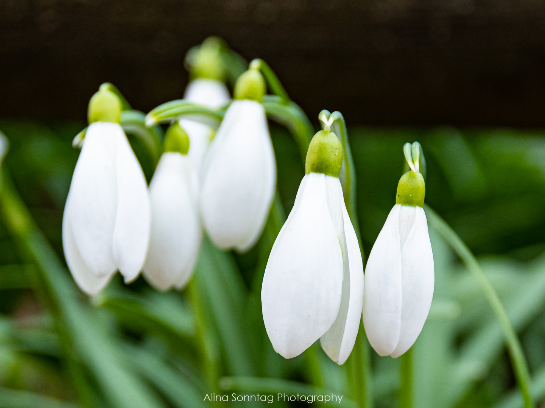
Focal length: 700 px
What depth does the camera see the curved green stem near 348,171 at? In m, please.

Around 0.098 metres.

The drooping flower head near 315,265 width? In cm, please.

My estimate is 1.1 centimetres.

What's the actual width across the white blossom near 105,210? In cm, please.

I'd say 1.2 centimetres.

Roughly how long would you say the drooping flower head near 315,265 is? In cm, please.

Approximately 2.7 centimetres.

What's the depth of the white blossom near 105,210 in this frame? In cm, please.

Looks like 9.5 centimetres.

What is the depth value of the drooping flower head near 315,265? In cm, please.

Estimated at 8.3 centimetres.

